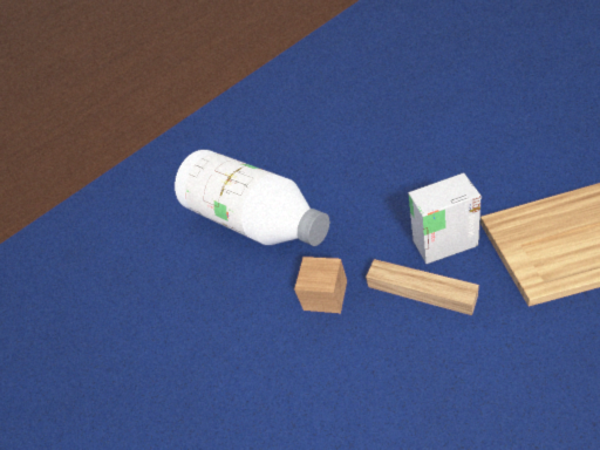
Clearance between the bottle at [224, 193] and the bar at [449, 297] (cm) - 5.0 cm
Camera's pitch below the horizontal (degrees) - 47 deg
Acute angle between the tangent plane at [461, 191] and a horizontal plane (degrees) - 0 deg
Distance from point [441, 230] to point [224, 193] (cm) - 19.2 cm
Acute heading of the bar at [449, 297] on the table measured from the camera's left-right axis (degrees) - 27 deg
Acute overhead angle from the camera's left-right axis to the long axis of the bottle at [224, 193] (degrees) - 37 deg
